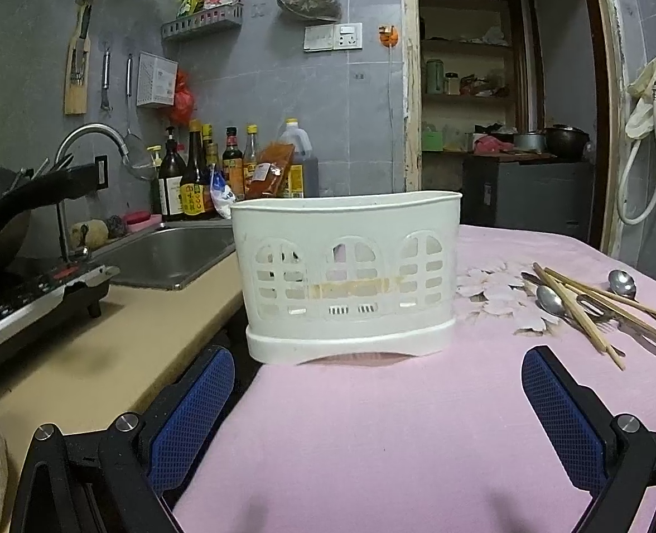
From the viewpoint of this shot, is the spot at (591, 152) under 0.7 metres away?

No.

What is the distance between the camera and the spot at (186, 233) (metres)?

0.811

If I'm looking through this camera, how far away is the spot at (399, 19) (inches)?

30.7

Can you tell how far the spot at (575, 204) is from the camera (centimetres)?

117.1

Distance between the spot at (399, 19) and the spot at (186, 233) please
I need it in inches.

32.7

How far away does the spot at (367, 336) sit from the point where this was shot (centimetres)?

26.2

